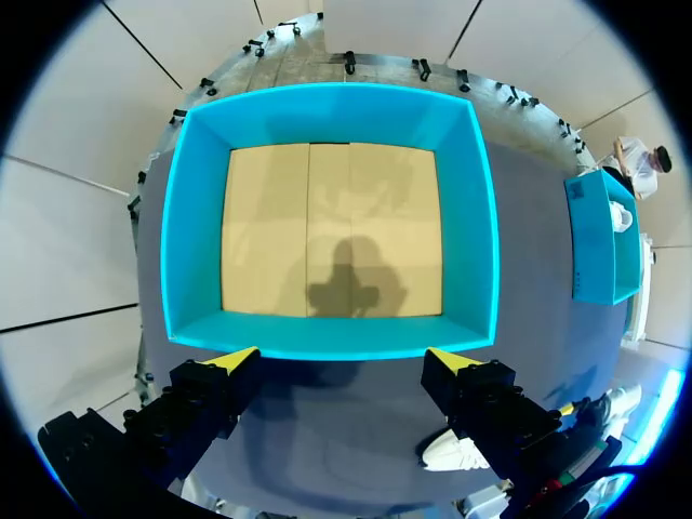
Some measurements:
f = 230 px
Pixel [484, 338] — depth, in m? Leave out the unit.
=> 0.206
Verify: the cardboard located at [270, 233] has smaller depth from the camera than the empty shoebox located at [330, 103].
=> No
In three-dimensional space, how far apart are the cardboard located at [270, 233] and the empty shoebox located at [330, 103], in m? Leave out the unit.
=> 0.209
Tell me how far into the scene pixel [440, 297] sits, measured from the camera. Answer in m. Leave out the unit.
=> 0.340
Depth estimate for pixel [359, 450], please. Answer in m. Leave out the unit.
=> 0.343
Range to pixel [420, 176], in m? Leave out the unit.
=> 0.339
Taking depth into account, what's the distance between pixel [359, 450] and pixel [263, 284], in m? Leave out the unit.
=> 0.371
depth from camera for pixel [263, 284]
Answer in m. Leave out the unit.
=> 0.338
